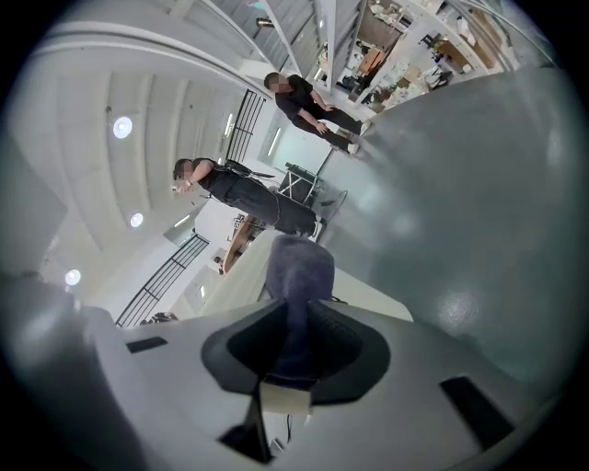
Query: What's the depth to the spot at (350, 116)? I need it in metres.
Result: 1.46 meters
Query: How far away from the viewer does the spot at (237, 205) sit? I need it in metres.
Result: 1.25 meters
Query: Depth-wise, which is further back, the spot at (305, 181) or the spot at (253, 143)?
Result: the spot at (253, 143)
